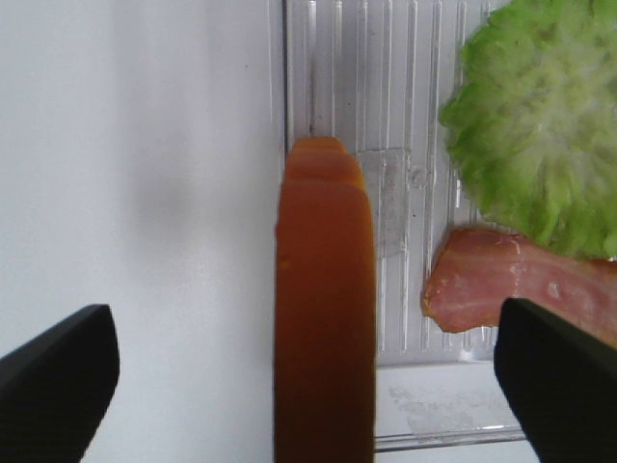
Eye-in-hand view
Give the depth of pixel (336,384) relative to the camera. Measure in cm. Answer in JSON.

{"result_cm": 9.0}

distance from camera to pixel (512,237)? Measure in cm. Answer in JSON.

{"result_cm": 22.2}

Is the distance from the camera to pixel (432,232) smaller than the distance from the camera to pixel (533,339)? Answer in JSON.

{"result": false}

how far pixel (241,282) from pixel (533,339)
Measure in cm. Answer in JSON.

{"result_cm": 13.8}

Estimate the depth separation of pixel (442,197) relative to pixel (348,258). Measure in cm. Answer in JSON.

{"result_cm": 13.4}

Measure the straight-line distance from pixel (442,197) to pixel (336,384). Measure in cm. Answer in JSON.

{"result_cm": 15.0}

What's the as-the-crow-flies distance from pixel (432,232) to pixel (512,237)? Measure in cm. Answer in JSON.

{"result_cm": 3.6}

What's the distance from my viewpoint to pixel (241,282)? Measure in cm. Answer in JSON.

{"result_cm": 21.8}

